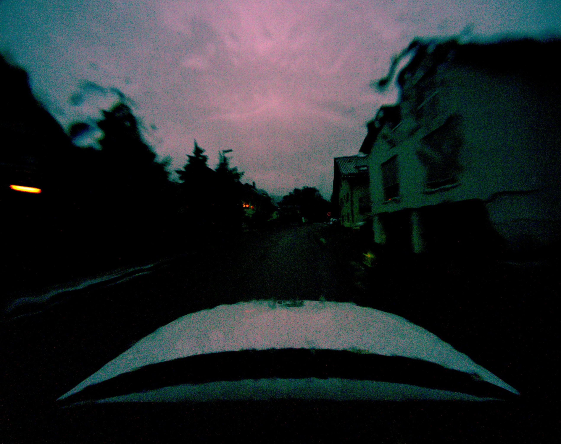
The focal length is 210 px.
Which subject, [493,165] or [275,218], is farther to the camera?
[275,218]

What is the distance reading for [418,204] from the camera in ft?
30.5

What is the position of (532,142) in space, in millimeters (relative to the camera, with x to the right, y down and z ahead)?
(6188, -1931, 5232)

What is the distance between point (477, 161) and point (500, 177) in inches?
35.3

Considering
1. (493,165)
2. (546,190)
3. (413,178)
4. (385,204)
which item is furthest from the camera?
(385,204)

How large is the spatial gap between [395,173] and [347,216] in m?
16.3

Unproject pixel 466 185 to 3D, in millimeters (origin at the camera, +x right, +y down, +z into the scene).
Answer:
(5949, -1124, 6855)

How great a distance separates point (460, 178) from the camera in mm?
7023

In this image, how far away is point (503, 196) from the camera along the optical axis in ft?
19.1

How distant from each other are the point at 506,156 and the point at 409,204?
437cm

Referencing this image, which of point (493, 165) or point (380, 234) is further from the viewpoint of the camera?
point (380, 234)

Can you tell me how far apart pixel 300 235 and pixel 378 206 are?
33.0 feet

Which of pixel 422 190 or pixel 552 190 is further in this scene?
pixel 422 190

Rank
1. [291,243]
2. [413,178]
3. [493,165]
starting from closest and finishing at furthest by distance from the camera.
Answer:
[493,165], [413,178], [291,243]

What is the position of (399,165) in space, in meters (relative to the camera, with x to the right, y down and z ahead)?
(5.80, -2.74, 10.58)

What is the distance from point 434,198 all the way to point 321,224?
84.8ft

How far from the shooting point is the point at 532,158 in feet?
17.2

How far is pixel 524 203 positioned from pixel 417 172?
432cm

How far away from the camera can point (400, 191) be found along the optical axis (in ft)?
34.8

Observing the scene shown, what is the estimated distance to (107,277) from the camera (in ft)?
19.0

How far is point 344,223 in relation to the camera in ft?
98.2

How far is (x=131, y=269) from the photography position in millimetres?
6670

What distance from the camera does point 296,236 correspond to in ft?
70.1
